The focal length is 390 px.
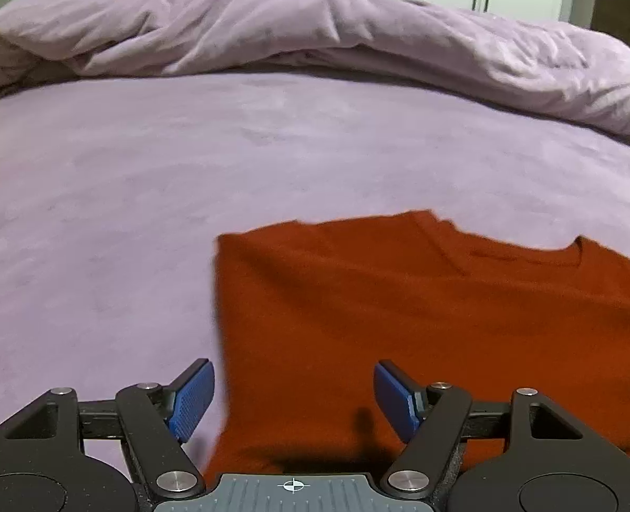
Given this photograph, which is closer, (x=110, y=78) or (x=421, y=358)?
(x=421, y=358)

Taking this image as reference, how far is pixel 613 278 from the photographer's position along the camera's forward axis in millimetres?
282

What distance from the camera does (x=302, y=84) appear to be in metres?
0.619

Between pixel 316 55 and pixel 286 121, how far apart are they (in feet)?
0.894

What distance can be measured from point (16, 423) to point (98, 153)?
16.69 inches

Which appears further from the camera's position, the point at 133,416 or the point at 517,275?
the point at 517,275

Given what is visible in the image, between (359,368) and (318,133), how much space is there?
33.0 cm

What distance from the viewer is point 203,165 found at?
0.388 metres

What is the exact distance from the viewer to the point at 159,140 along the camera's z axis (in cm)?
43.5

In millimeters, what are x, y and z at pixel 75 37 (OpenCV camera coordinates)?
(-487, -464, 615)

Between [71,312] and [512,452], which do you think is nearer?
[512,452]

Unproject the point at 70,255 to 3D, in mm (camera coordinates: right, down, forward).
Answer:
(-196, -3, 275)

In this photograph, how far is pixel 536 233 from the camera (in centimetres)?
33.6

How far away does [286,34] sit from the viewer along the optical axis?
0.634 meters

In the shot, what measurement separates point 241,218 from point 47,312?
6.73 inches

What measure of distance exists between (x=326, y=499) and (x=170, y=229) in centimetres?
28.2

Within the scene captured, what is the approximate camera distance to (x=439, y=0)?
1613 millimetres

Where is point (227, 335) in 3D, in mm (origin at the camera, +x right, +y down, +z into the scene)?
(-51, 46, 225)

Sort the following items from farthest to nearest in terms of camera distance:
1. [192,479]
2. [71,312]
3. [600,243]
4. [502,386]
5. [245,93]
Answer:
[245,93] → [600,243] → [71,312] → [502,386] → [192,479]

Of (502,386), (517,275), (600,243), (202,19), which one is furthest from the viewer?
(202,19)

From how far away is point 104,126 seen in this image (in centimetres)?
47.6

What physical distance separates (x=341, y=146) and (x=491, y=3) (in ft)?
6.022

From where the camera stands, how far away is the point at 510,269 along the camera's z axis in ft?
0.932
